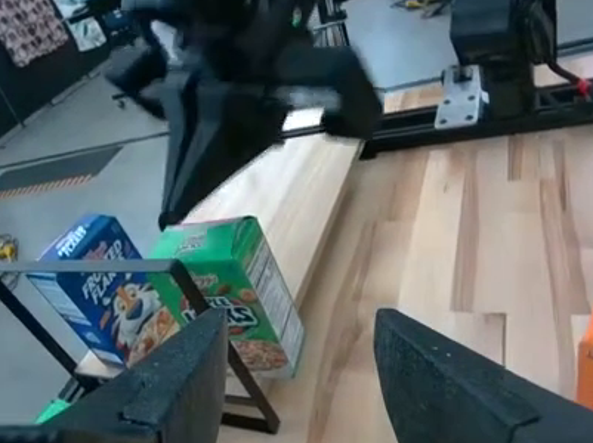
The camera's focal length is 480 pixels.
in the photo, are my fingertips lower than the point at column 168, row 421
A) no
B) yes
A
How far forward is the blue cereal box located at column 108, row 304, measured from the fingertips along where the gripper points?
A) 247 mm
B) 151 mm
A
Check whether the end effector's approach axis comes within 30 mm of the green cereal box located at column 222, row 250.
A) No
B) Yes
A
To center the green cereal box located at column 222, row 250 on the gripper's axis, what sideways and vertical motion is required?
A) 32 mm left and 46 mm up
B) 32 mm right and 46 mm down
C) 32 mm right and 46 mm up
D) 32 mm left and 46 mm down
D
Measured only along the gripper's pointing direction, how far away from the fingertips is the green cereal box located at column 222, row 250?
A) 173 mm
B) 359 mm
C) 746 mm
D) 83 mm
A
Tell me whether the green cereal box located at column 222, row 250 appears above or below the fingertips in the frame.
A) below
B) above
B
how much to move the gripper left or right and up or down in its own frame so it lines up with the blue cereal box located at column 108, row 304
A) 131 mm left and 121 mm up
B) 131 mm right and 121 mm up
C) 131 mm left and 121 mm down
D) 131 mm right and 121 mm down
C
